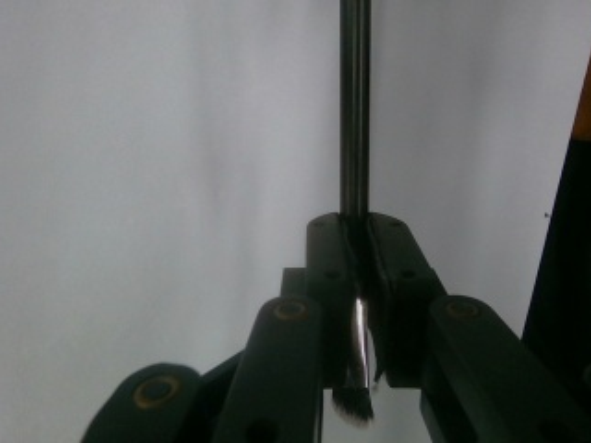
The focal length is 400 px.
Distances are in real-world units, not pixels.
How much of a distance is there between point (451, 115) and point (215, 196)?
0.341ft

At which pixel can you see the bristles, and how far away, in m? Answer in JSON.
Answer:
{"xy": [353, 407], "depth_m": 0.090}

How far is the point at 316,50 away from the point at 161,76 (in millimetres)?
62

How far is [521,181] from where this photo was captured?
16.8cm

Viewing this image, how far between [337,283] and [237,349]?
96mm

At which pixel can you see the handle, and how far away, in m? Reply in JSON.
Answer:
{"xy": [353, 111], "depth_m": 0.100}

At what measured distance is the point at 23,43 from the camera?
0.15m

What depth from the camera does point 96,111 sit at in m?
0.16

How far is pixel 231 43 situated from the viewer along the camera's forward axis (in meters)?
0.16

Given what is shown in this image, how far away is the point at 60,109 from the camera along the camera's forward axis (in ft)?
0.52

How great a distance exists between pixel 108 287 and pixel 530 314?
0.25m

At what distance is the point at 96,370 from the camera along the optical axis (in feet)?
0.53

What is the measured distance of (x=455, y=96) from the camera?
16.5 cm

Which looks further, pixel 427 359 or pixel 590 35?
pixel 590 35

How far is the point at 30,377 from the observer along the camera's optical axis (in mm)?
159

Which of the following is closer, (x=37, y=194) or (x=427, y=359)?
(x=427, y=359)

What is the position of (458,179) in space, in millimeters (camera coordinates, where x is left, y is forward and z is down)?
(-70, 166, -18)

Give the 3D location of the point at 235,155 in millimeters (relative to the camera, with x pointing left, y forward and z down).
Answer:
(24, 161, -26)
